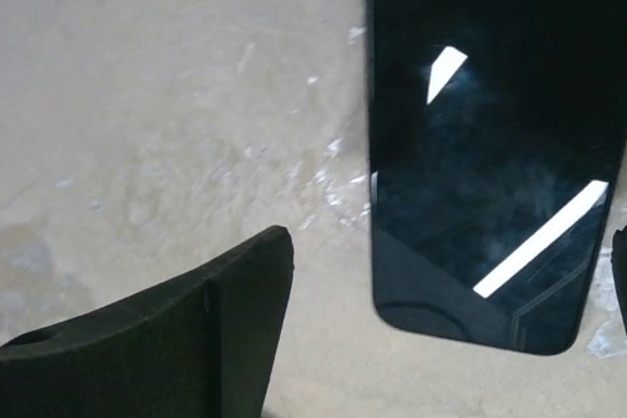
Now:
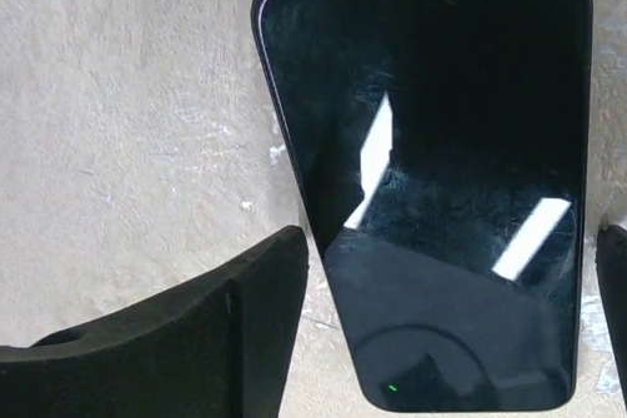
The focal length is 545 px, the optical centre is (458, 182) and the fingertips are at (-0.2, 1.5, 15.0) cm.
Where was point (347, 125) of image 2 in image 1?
[430, 19]
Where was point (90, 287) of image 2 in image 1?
[138, 133]
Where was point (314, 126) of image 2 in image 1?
[398, 17]
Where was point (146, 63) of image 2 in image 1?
out of view
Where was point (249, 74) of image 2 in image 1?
out of view
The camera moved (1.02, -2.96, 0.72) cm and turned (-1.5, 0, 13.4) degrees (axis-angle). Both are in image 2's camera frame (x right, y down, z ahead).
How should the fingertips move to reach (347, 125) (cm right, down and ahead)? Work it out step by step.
Same point in image 1: (430, 19)
Lens distortion: small
With the camera's turn undone = (430, 19) rotated by (1.5, 0, -13.4) degrees = (391, 15)
Parallax in y = 15 - 125 = -110 px
Pixels from centre = 15 - 182 = -167 px
Depth = (focal length · move down - pixels from centre · move ahead) / parallax = (545 · (-2.96) - (-167) · 0.72) / (-110) = (-1613.2 - (-120.24)) / (-110) = -1492.96 / (-110) = 13.6 cm
Right of the camera = (x - centre x) · depth / focal length = (347 - 458) · 13.6 / 545 = -2.8 cm
Down from the camera = (y - centre y) · depth / focal length = (125 - 182) · 13.6 / 545 = -1.4 cm
From the fingertips = (right, down, depth) - fingertips = (-2.8, -1.4, 13.6) - (-0.2, 1.5, 15.0) = (-2.6, -2.9, -1.4) cm
Between the fingers? no
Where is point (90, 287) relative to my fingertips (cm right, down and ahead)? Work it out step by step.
Same point in image 1: (138, 133)
Lens distortion: small
With the camera's turn undone = (138, 133) rotated by (1.5, 0, -13.4) degrees = (133, 194)
Parallax in y = 194 - 287 = -93 px
Pixels from centre = 194 - 182 = 12 px
Depth = (focal length · move down - pixels from centre · move ahead) / parallax = (545 · (-2.96) - 12 · 0.72) / (-93) = (-1613.2 - 8.64) / (-93) = -1621.84 / (-93) = 17.4 cm
Right of the camera ≈ -11.9 cm
Down from the camera ≈ 3.4 cm
From the fingertips = (right, down, depth) - fingertips = (-11.9, 3.4, 17.4) - (-0.2, 1.5, 15.0) = (-11.7, 1.9, 2.4) cm
Between the fingers? no
